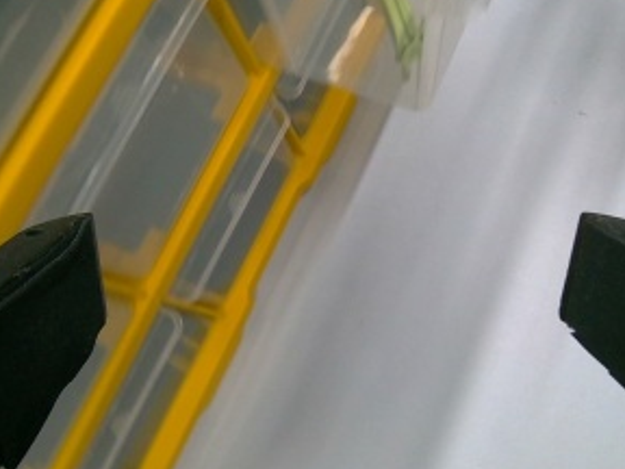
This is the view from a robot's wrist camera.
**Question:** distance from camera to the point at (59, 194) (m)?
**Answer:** Estimated at 0.146 m.

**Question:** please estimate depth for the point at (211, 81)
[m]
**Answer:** The point at (211, 81) sits about 0.206 m away.

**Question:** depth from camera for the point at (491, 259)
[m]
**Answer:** About 0.306 m from the camera.

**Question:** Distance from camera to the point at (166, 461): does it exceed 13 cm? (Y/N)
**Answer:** Y.

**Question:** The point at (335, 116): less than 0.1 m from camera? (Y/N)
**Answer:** N.

